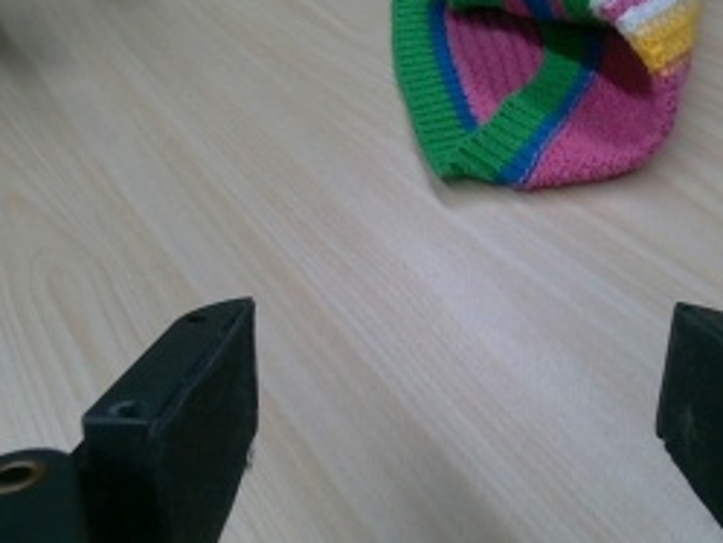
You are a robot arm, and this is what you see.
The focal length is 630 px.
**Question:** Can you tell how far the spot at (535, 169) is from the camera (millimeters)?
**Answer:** About 207 mm

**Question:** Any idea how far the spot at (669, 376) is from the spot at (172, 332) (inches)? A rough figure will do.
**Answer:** About 3 in

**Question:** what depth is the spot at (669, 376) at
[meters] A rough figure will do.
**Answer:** About 0.10 m

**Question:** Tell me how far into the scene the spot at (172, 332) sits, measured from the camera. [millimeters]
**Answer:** About 88 mm

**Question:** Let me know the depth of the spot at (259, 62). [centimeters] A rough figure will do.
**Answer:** About 28 cm

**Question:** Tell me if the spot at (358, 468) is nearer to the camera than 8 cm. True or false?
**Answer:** False

